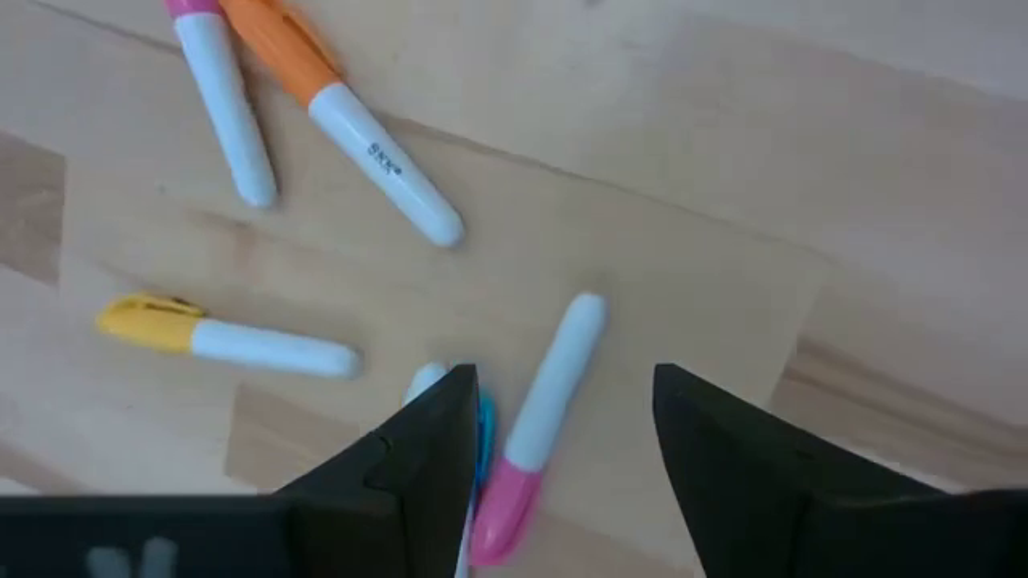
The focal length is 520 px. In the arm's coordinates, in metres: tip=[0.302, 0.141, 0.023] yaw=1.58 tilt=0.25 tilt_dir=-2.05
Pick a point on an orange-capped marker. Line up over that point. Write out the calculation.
Orange-capped marker: pixel (342, 118)
Where the gripper would land: (580, 337)
Offset right in the picture ≈ -0.062 m
Offset up in the picture ≈ 0.056 m
Picture right, in the arm's axes = (cos(yaw), sin(yaw)) = (cos(1.58), sin(1.58)) = (-0.009, 1.000)
Picture up, in the arm's axes = (-sin(yaw), cos(yaw)) = (-1.000, -0.009)
Move = offset right × picture right + offset up × picture up = -0.062 × (-0.009, 1.000) + 0.056 × (-1.000, -0.009) = (-0.055, -0.063) m
Goal = tip + move = (0.302, 0.141) + (-0.055, -0.063) = (0.247, 0.078) m
Distance to move = √((-0.055)² + (-0.063)²) = 0.084 m
Lined up already (within 0.02 m)? 0.084 ≥ 0.02, so no
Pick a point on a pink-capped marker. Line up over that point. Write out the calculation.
Pink-capped marker: pixel (538, 421)
Where the gripper would land: (580, 337)
Offset right in the picture ≈ -0.010 m
Offset up in the picture ≈ -0.024 m
Picture right, in the arm's axes = (cos(yaw), sin(yaw)) = (cos(1.58), sin(1.58)) = (-0.009, 1.000)
Picture up, in the arm's axes = (-sin(yaw), cos(yaw)) = (-1.000, -0.009)
Move = offset right × picture right + offset up × picture up = -0.010 × (-0.009, 1.000) + (-0.024) × (-1.000, -0.009) = (0.024, -0.010) m
Goal = tip + move = (0.302, 0.141) + (0.024, -0.010) = (0.326, 0.131) m
Distance to move = √(0.024² + (-0.010)²) = 0.026 m
Lined up already (within 0.02 m)? 0.026 ≥ 0.02, so no
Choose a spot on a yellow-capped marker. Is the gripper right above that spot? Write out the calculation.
Yellow-capped marker: pixel (225, 336)
Where the gripper would land: (580, 337)
Offset right in the picture ≈ -0.107 m
Offset up in the picture ≈ -0.006 m
Picture right, in the arm's axes = (cos(yaw), sin(yaw)) = (cos(1.58), sin(1.58)) = (-0.009, 1.000)
Picture up, in the arm's axes = (-sin(yaw), cos(yaw)) = (-1.000, -0.009)
Move = offset right × picture right + offset up × picture up = -0.107 × (-0.009, 1.000) + (-0.006) × (-1.000, -0.009) = (0.007, -0.107) m
Goal = tip + move = (0.302, 0.141) + (0.007, -0.107) = (0.309, 0.034) m
Distance to move = √(0.007² + (-0.107)²) = 0.107 m
Lined up (within 0.02 m)? 0.107 ≥ 0.02, so no
